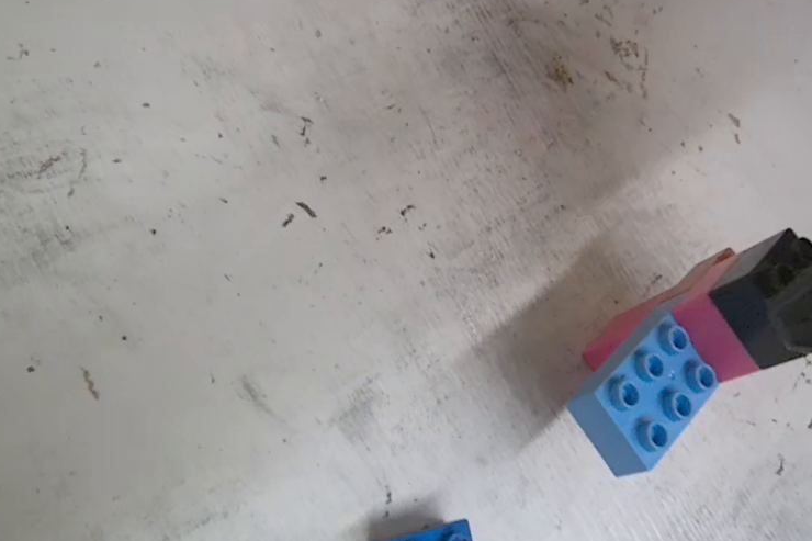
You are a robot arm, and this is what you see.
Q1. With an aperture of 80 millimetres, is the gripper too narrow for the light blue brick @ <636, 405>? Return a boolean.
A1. False

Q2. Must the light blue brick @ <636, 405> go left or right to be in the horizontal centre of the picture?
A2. left

